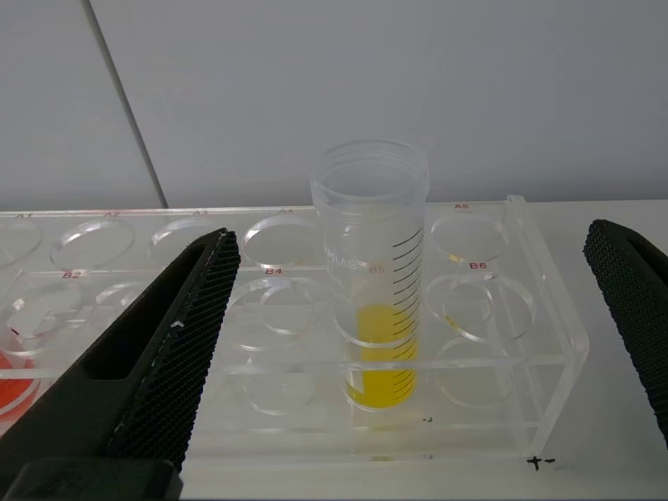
Q1. Tell me the distance from the viewpoint to the spot at pixel (306, 461).
A. 29.6 cm B. 18.5 cm
A1. B. 18.5 cm

Q2. What distance is the spot at pixel (579, 122) from the camera at?
A. 28.5 cm B. 13.2 cm
A2. A. 28.5 cm

Q3. Work out how far the spot at pixel (628, 243) is from the camera's viewpoint.
A. 4.8 cm B. 10.2 cm C. 7.0 cm
A3. B. 10.2 cm

